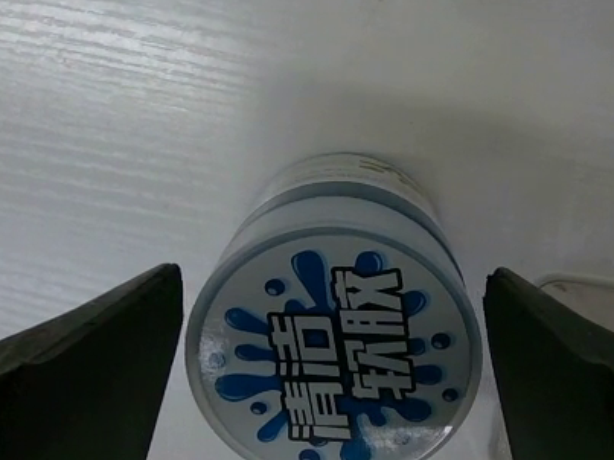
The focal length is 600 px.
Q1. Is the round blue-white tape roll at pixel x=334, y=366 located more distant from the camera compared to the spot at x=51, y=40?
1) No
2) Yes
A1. 1)

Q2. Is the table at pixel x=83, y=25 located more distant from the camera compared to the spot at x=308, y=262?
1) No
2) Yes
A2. 2)

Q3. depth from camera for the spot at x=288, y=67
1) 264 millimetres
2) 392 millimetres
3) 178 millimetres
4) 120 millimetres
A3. 3)

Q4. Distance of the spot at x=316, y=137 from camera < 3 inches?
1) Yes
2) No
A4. 2)

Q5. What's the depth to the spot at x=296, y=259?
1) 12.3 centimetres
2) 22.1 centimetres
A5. 1)

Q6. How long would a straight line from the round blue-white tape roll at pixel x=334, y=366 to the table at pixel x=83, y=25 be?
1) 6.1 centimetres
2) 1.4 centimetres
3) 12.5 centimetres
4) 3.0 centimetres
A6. 3)

